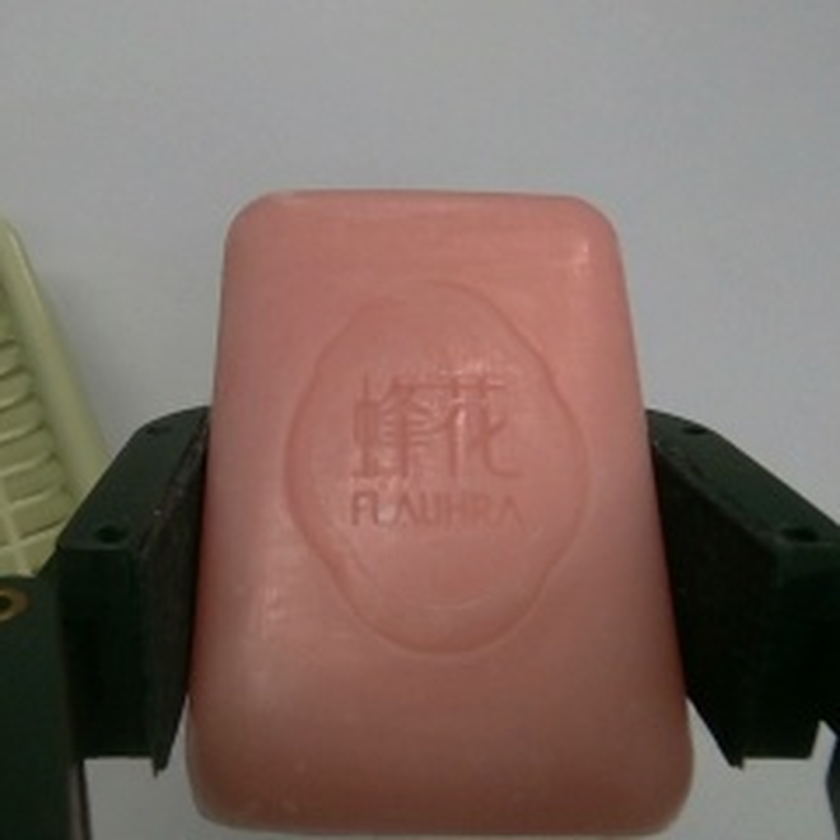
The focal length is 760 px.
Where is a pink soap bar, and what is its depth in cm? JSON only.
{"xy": [435, 670], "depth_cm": 7.3}
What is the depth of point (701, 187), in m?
0.274
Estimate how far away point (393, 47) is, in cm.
29.6
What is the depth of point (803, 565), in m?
0.067
